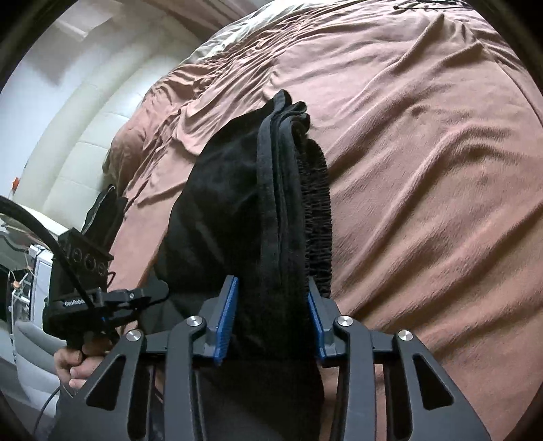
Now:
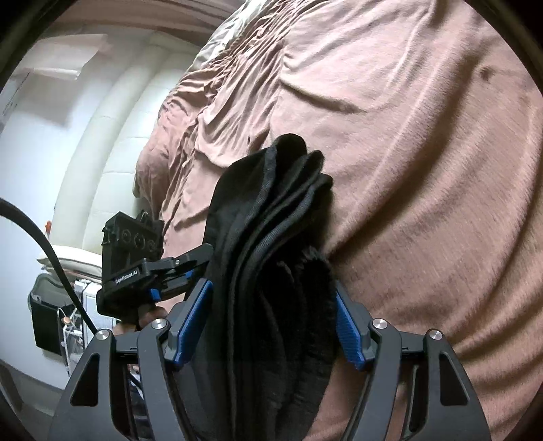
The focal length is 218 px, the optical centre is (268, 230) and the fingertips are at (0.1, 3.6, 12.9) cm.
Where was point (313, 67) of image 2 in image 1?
[291, 88]
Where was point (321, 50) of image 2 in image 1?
[303, 75]
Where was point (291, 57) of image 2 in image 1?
[277, 76]
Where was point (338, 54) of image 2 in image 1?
[314, 82]
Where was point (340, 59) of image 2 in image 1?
[313, 86]
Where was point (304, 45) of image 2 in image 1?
[291, 68]
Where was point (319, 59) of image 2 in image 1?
[298, 82]
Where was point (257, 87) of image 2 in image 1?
[241, 94]
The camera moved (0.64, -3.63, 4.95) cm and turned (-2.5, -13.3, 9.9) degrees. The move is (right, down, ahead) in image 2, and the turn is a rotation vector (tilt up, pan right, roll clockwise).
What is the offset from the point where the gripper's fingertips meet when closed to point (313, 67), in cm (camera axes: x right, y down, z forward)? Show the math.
Same point in image 1: (291, 88)
Lens distortion: too large to triangulate
Estimated depth ≈ 16.7 cm
Right of the camera ≈ 4.5 cm
Down from the camera ≈ -16.2 cm
From the fingertips = (right, down, depth) - fingertips = (4.5, -16.2, 16.7) - (0.1, 3.6, 12.9) = (4.4, -19.8, 3.8) cm
Would the fingertips close on that exact spot? no
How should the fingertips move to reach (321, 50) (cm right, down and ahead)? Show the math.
Same point in image 1: (303, 75)
Lens distortion: too large to triangulate
Estimated depth ≈ 16.0 cm
Right of the camera ≈ 5.5 cm
Down from the camera ≈ -18.5 cm
From the fingertips = (right, down, depth) - fingertips = (5.5, -18.5, 16.0) - (0.1, 3.6, 12.9) = (5.4, -22.1, 3.1) cm
Would the fingertips close on that exact spot? no
